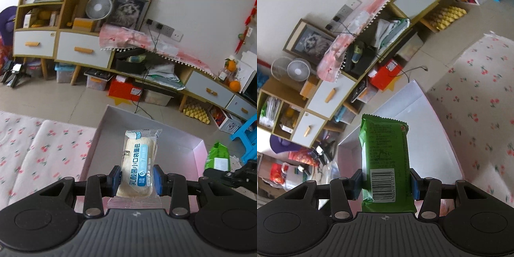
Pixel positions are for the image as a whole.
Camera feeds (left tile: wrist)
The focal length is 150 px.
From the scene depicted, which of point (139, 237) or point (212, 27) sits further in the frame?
point (212, 27)

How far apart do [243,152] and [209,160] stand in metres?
1.313

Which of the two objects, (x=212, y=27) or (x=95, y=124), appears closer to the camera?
(x=95, y=124)

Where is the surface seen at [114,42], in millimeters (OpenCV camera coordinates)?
(-90, -506, 758)

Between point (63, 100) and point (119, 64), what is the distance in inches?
16.14

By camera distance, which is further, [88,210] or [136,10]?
[136,10]

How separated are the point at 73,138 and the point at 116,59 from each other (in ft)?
2.389

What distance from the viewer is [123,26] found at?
89.2cm

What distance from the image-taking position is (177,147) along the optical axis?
13.60 inches

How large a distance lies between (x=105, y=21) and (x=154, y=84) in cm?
60.0

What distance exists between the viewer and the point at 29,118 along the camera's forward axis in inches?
10.56

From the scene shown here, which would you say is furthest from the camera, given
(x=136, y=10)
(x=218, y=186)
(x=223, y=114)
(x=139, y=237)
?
(x=223, y=114)

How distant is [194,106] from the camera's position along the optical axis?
4.040 ft

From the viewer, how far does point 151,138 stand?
152mm

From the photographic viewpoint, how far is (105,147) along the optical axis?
0.911 feet

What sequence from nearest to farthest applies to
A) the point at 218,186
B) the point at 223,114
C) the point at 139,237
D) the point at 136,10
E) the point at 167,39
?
1. the point at 139,237
2. the point at 218,186
3. the point at 136,10
4. the point at 167,39
5. the point at 223,114

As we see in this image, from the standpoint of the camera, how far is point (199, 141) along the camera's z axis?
337 mm

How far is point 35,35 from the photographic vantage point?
0.667 metres

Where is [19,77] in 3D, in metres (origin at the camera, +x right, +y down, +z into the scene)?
(-0.800, -0.380, 0.808)

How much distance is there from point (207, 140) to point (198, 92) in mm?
370

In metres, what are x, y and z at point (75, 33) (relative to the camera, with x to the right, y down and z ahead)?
(-0.324, -0.568, 0.708)

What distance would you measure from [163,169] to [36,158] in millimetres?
245

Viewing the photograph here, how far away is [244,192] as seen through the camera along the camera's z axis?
0.287m
